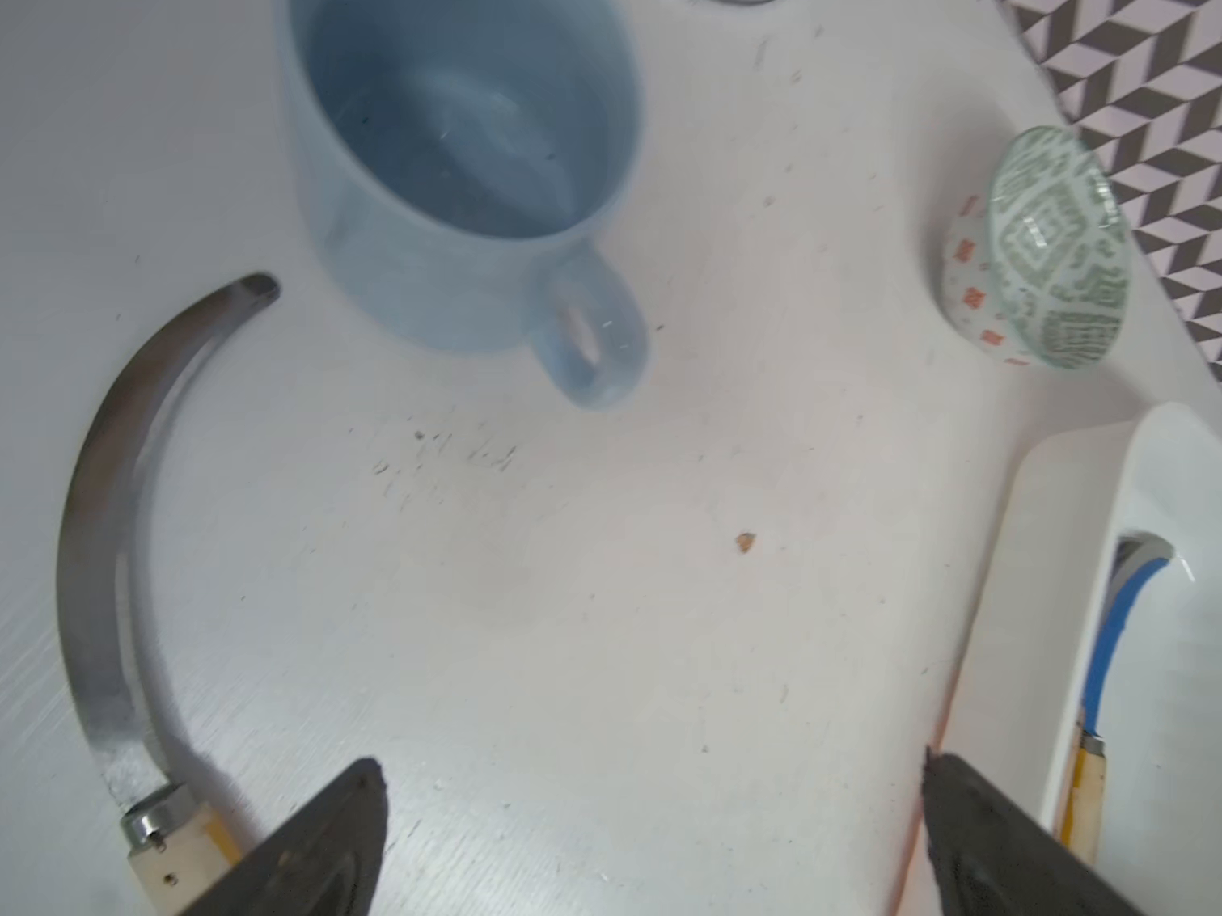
What's the z-distance of the patterned round bowl from the camera? -> about 319 mm
how wide the patterned round bowl is? -> about 98 mm
